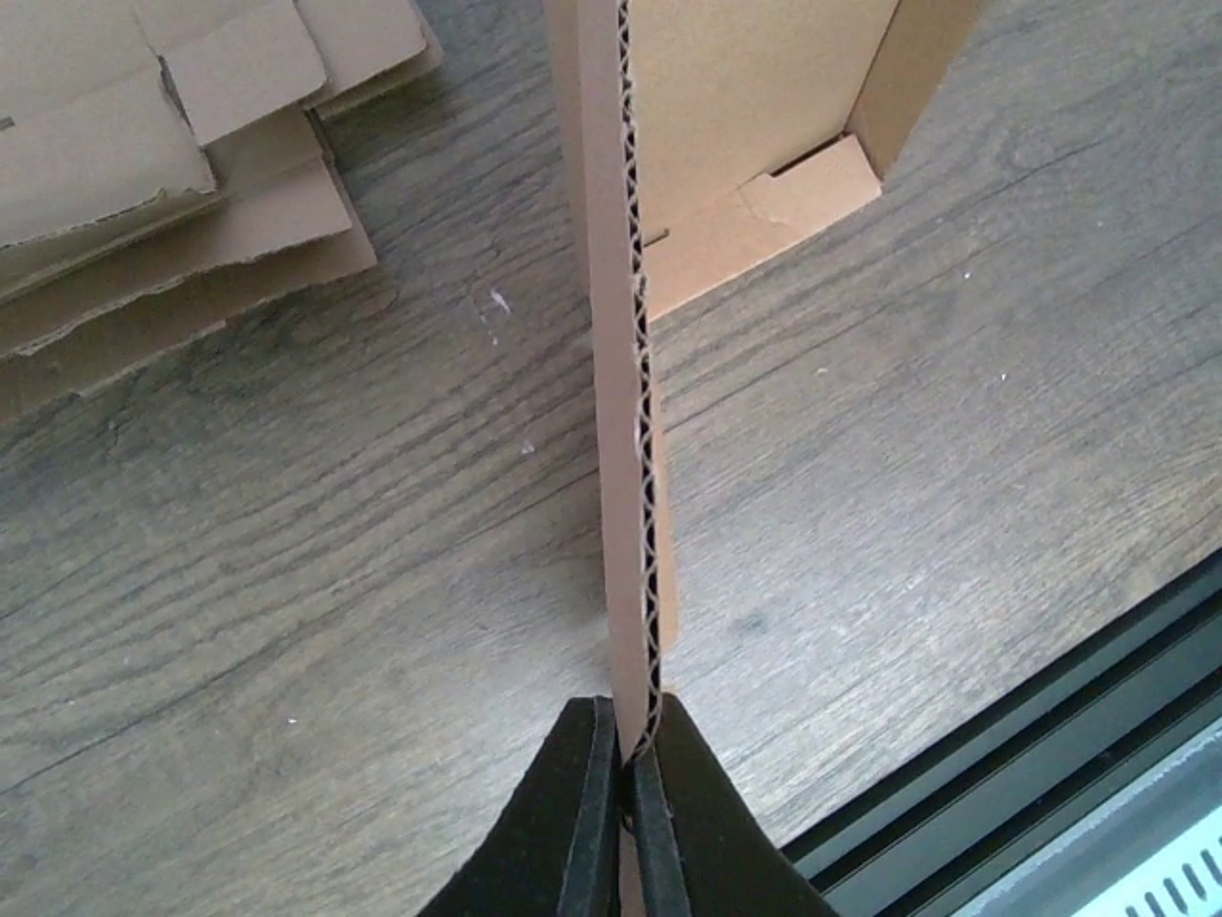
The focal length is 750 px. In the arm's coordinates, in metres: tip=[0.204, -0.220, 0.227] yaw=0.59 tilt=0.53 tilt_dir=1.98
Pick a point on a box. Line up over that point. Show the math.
Box: at (728, 125)
Where the gripper would land: (567, 593)
Error right in the image: about 0.053 m
Error up in the image: about 0.165 m
Image right, in the arm's axes = (cos(yaw), sin(yaw)) = (cos(0.59), sin(0.59)) = (0.831, 0.556)
Image up, in the arm's axes = (-sin(yaw), cos(yaw)) = (-0.556, 0.831)
Move = error right * image right + error up * image up = 0.053 * (0.831, 0.556) + 0.165 * (-0.556, 0.831) = (-0.048, 0.167) m
Target = tip + move = (0.204, -0.220) + (-0.048, 0.167) = (0.156, -0.053) m
Distance to move = sqrt((-0.048)^2 + 0.167^2) = 0.174 m
Lined up to begin with (within 0.02 m)? 0.174 >= 0.02, so no
